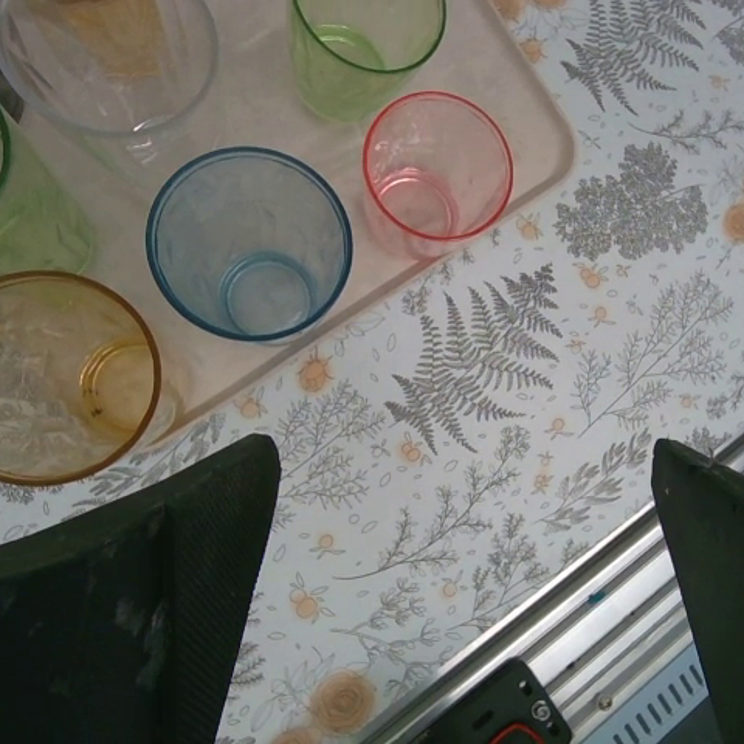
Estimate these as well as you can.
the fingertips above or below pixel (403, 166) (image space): Below.
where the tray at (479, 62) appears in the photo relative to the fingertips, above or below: Above.
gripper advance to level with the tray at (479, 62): 37.0 cm.
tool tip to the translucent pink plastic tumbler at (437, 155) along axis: 27.4 cm.
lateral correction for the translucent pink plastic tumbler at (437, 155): Left.
